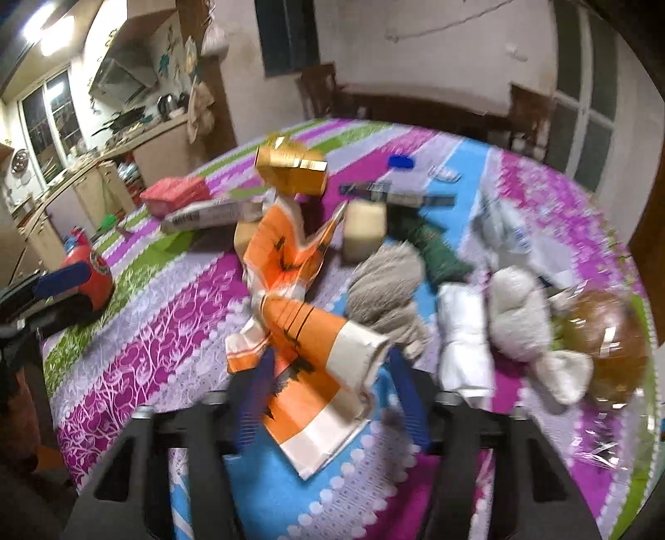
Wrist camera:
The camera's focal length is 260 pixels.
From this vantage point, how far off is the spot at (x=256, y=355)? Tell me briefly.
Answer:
In camera coordinates, the spot at (x=256, y=355) has a depth of 5.9 inches.
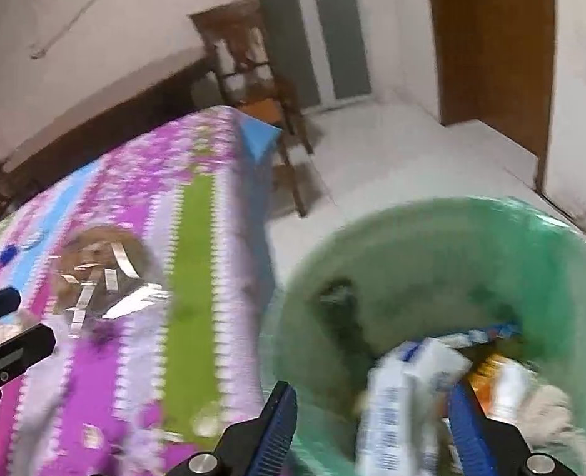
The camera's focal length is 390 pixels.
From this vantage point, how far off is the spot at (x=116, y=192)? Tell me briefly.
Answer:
In camera coordinates, the spot at (x=116, y=192) has a depth of 19.8 inches.
